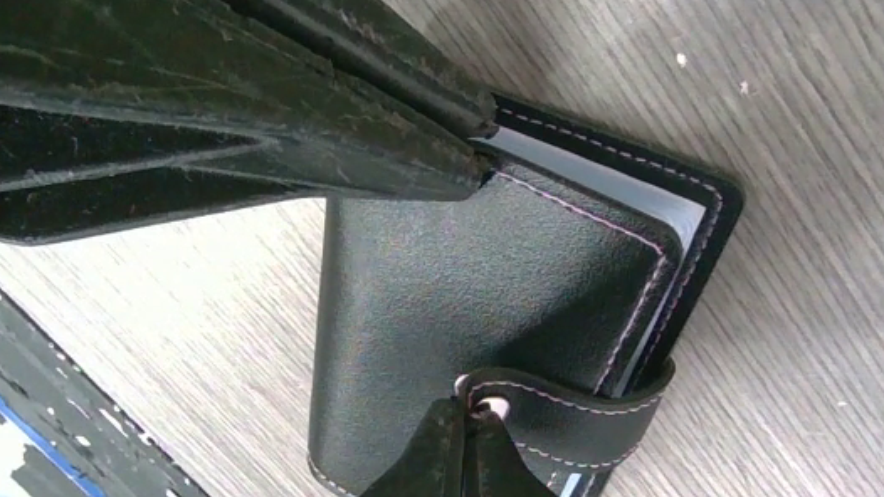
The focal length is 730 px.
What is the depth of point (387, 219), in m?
0.141
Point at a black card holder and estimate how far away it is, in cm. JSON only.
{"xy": [511, 296], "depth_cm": 13.7}
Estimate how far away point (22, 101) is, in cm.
6.4
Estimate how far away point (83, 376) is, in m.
0.259
